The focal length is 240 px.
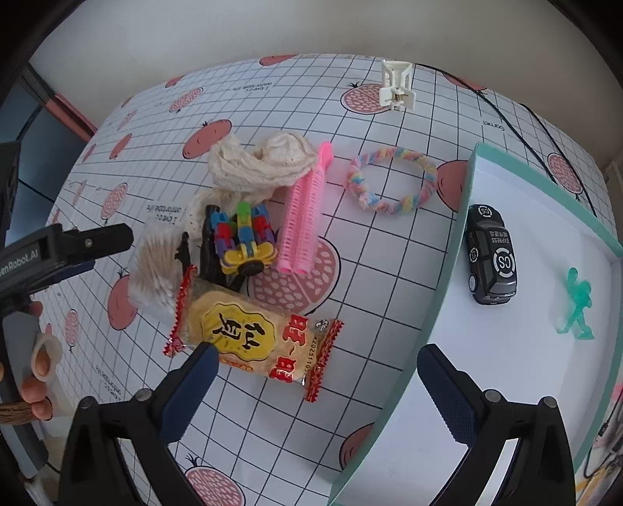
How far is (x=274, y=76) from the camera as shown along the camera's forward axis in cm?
25.3

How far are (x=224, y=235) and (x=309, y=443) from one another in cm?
15.3

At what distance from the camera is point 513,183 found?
147mm

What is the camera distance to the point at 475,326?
0.135m

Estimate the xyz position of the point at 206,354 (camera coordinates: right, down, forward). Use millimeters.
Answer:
(-45, 33, 88)

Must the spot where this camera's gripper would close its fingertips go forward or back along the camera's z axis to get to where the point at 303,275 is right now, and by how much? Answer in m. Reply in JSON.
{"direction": "forward", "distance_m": 0.041}

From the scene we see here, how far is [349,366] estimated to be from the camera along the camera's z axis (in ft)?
0.488

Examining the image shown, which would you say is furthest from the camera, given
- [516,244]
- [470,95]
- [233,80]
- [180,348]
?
[233,80]

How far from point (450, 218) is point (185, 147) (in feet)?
1.007

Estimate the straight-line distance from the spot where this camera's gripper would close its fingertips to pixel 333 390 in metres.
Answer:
0.046

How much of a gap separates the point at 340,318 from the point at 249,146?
0.634ft

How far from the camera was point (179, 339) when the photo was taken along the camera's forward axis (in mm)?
118

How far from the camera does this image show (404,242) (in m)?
0.163

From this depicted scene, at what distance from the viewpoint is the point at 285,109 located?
224mm

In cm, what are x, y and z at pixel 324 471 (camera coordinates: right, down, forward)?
(0.7, 14.4, 13.0)

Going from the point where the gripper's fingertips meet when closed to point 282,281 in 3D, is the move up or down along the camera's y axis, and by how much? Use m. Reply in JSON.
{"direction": "up", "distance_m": 0.031}

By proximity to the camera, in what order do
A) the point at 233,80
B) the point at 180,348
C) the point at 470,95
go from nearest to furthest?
the point at 180,348 < the point at 470,95 < the point at 233,80

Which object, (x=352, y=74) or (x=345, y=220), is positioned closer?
(x=345, y=220)

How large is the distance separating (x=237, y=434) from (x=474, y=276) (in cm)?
20.7

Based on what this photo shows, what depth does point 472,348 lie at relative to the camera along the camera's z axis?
13.2 centimetres

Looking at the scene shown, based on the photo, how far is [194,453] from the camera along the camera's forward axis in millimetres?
148

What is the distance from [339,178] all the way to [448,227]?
95mm

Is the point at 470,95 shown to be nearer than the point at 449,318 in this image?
No

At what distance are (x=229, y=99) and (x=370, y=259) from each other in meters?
0.302

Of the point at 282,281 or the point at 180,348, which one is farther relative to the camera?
the point at 282,281

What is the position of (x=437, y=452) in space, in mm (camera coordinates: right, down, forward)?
(85, 126, 117)

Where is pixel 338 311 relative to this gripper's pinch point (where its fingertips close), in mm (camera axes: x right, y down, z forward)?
(14, -11, 30)
